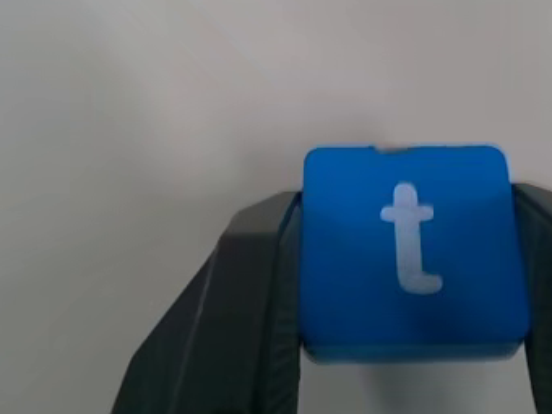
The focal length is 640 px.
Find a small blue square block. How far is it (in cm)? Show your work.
Location: (411, 257)
Endpoints: (414, 148), (414, 359)
Span in the image = 359 - 148 = 211 px
True span ~ 3.2 cm
Distance = focal length * true span / span in the image = 640 * 3.2 / 211 = 9.7 cm
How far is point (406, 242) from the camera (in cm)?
9.1
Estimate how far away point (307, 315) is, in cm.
8.6
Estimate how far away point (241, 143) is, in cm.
12.7
